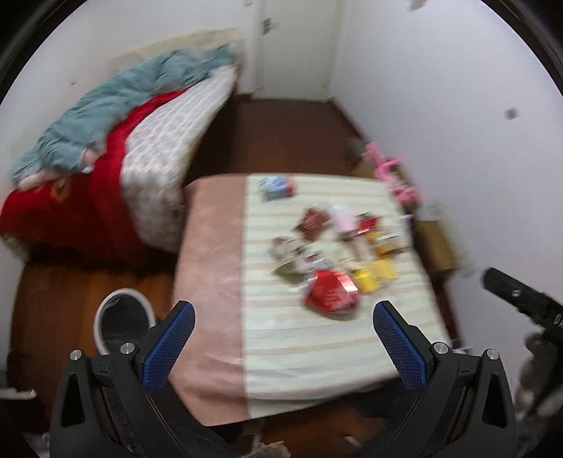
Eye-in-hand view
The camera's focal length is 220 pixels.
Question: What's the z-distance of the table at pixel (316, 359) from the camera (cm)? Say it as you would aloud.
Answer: Thirty-six centimetres.

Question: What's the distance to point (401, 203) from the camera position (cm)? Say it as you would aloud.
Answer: One hundred two centimetres.

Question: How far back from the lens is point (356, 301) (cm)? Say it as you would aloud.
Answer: Thirty-eight centimetres.

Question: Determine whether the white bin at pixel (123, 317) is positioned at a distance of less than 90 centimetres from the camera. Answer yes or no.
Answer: Yes.

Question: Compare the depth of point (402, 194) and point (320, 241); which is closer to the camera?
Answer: Point (320, 241).

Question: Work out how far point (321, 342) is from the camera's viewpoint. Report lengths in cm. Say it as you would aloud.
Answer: Thirty-eight centimetres.

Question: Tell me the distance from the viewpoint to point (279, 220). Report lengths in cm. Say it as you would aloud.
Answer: Fifty-four centimetres.

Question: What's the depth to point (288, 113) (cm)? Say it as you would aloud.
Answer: One hundred ninety-eight centimetres.

